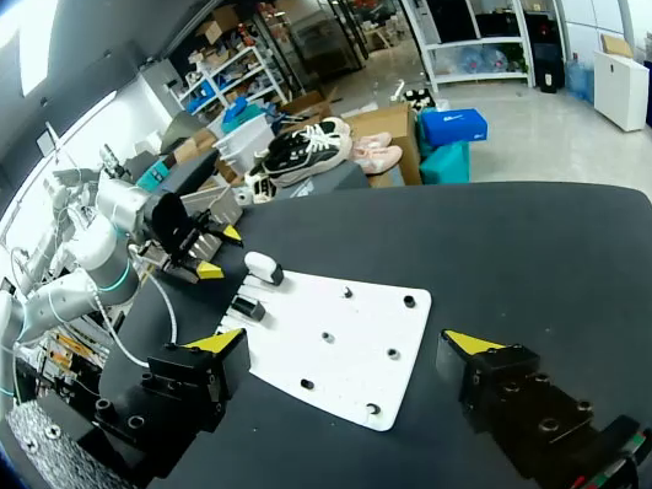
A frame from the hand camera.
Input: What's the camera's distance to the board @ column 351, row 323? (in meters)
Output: 0.287 m
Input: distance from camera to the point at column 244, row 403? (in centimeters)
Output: 28.1 cm
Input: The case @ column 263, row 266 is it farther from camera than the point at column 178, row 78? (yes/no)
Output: no
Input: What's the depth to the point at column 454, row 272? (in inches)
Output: 10.8 in
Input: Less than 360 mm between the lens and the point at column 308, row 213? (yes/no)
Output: no
